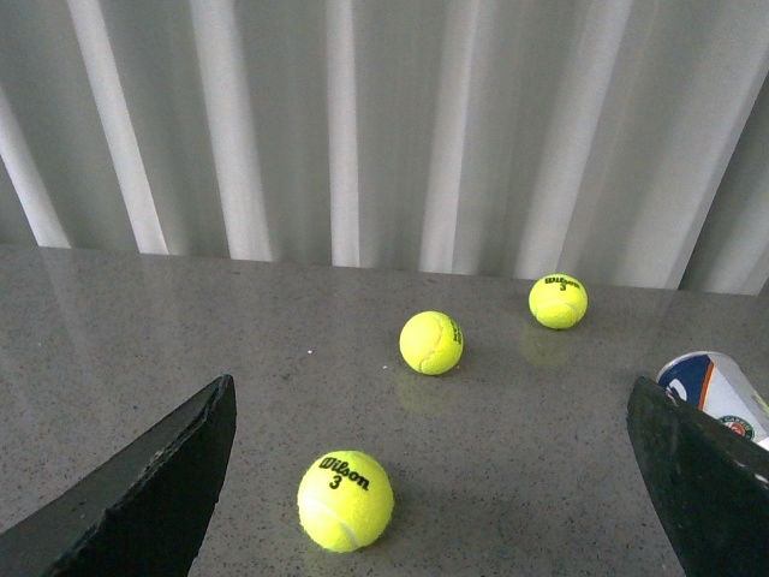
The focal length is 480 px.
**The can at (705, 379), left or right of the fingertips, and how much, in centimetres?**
24.0 centimetres right

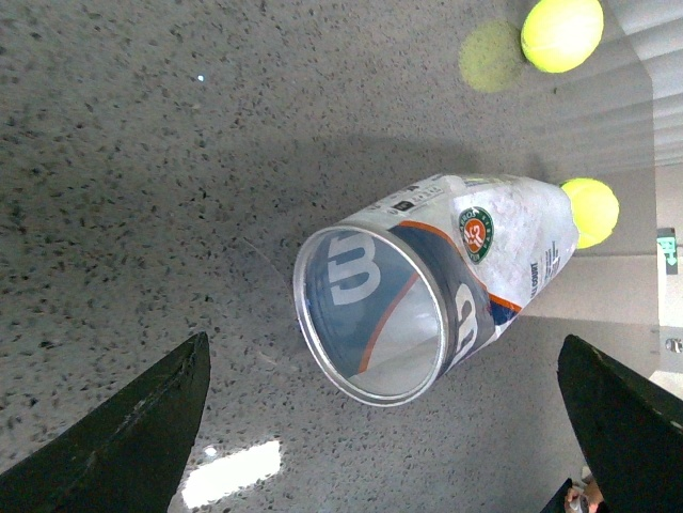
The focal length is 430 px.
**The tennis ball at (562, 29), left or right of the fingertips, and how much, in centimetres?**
17.8 centimetres right

